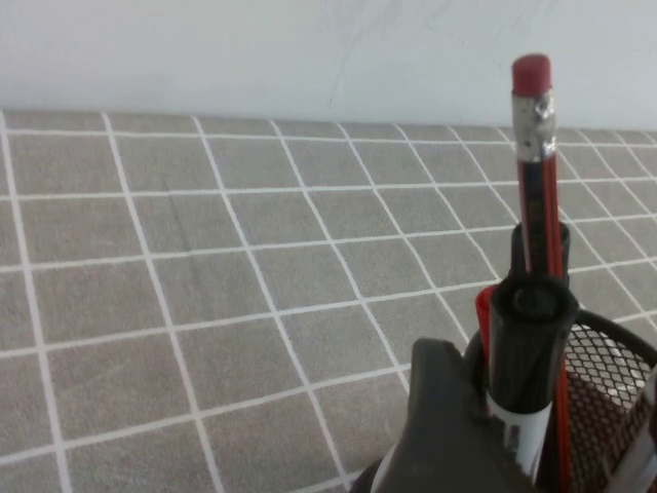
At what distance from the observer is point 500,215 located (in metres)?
0.397

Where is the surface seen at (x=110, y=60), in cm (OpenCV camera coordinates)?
(-10.5, -9.7, 31.2)

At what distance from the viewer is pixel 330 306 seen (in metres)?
0.297

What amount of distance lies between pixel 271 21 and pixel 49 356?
20.3 centimetres

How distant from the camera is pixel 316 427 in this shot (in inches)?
9.90

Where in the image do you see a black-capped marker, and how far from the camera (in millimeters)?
(529,345), 124 millimeters

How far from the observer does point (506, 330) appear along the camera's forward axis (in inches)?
4.92

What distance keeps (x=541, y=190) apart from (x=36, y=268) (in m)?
0.208

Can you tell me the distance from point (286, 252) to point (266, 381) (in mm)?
76

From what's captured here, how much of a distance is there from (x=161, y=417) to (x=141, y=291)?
5.9 centimetres

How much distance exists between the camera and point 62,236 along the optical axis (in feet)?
0.892

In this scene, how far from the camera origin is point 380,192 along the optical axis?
370 mm

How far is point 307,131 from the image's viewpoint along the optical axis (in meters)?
0.386

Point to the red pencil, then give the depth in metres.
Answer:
(534, 155), 0.122 metres

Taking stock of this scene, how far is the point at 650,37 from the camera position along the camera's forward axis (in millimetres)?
462

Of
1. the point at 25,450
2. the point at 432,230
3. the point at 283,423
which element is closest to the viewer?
the point at 25,450

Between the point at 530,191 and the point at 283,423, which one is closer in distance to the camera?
the point at 530,191

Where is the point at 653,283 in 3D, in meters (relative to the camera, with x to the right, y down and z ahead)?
(0.214, 0.019, 0.405)

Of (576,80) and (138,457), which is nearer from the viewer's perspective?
(138,457)
